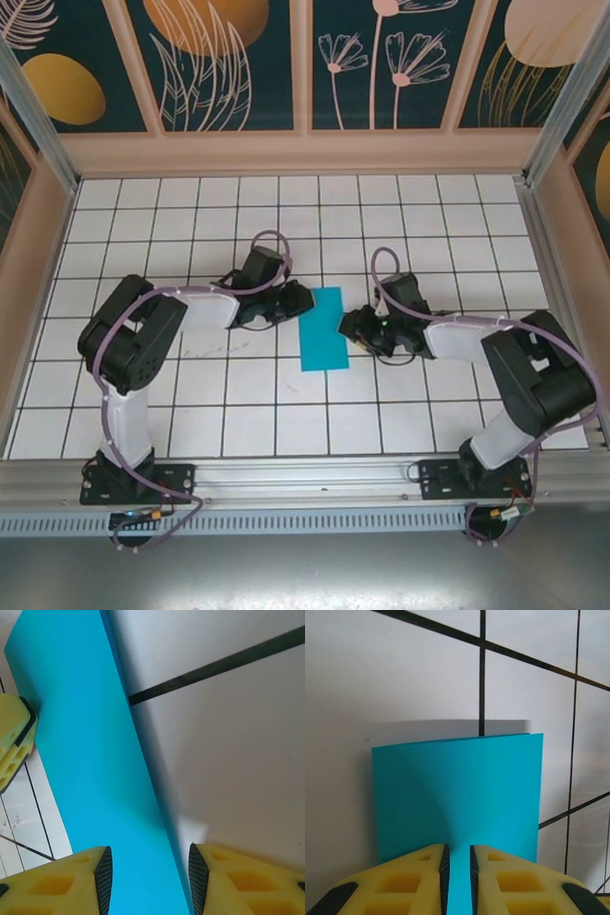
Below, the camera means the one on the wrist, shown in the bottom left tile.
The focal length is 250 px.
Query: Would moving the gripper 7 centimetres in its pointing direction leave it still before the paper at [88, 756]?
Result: No
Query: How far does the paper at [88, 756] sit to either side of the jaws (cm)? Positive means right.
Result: -3.1
